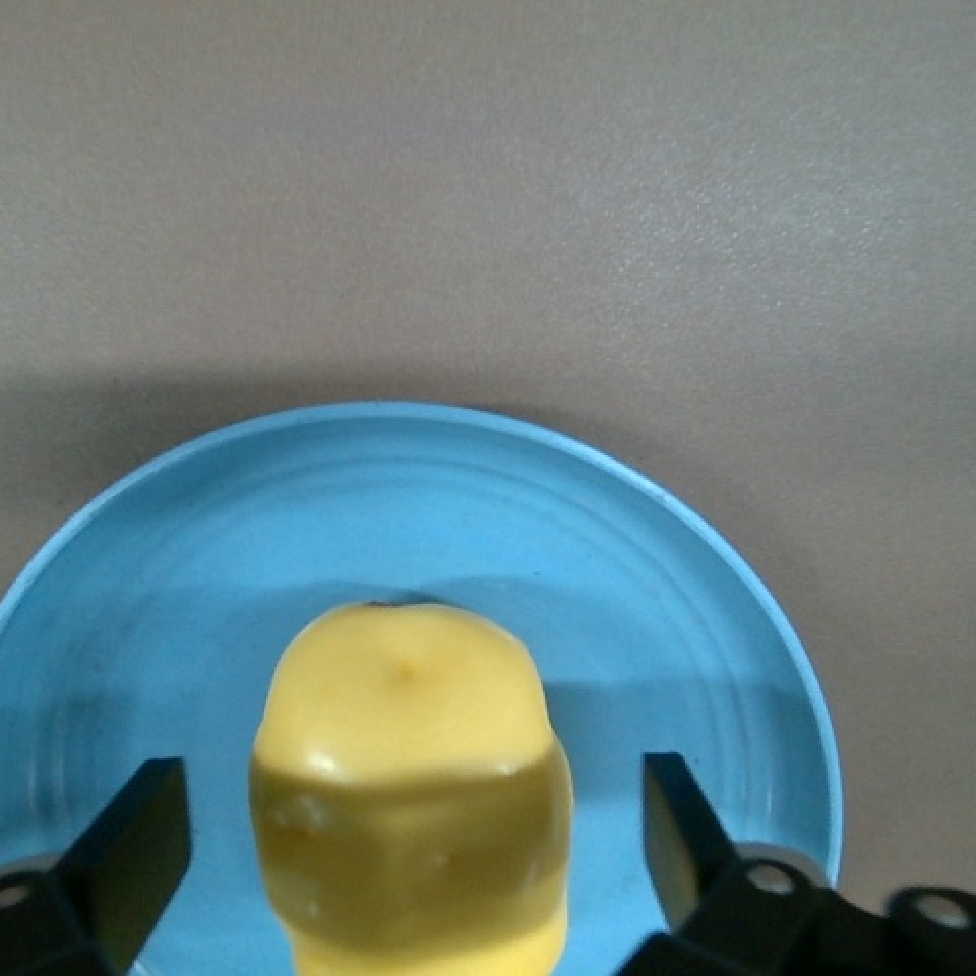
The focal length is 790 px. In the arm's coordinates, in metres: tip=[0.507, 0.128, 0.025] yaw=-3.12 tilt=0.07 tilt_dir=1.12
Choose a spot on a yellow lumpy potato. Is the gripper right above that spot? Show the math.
Yellow lumpy potato: at (411, 781)
Spot straight below the gripper: (416, 777)
Error right in the image ~ 0.000 m
Error up in the image ~ 0.010 m
Image right, in the arm's axes = (cos(yaw), sin(yaw)) = (cos(-3.12), sin(-3.12)) = (-1.000, -0.022)
Image up, in the arm's axes = (-sin(yaw), cos(yaw)) = (0.022, -1.000)
Move = error right * image right + error up * image up = 0.000 * (-1.000, -0.022) + 0.010 * (0.022, -1.000) = (0.000, -0.010) m
Target = tip + move = (0.507, 0.128) + (0.000, -0.010) = (0.507, 0.118) m
Distance to move = sqrt(0.000**2 + (-0.010)**2) = 0.010 m
Lined up (within 0.02 m)? 0.010 < 0.02, so yes
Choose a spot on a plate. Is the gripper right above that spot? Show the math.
Plate: at (131, 649)
Spot straight below the gripper: (416, 777)
Error right in the image ~ -0.066 m
Error up in the image ~ 0.022 m
Image right, in the arm's axes = (cos(yaw), sin(yaw)) = (cos(-3.12), sin(-3.12)) = (-1.000, -0.022)
Image up, in the arm's axes = (-sin(yaw), cos(yaw)) = (0.022, -1.000)
Move = error right * image right + error up * image up = -0.066 * (-1.000, -0.022) + 0.022 * (0.022, -1.000) = (0.066, -0.021) m
Target = tip + move = (0.507, 0.128) + (0.066, -0.021) = (0.573, 0.107) m
Distance to move = sqrt(0.066**2 + (-0.021)**2) = 0.069 m
Lined up (within 0.02 m)? 0.069 >= 0.02, so no
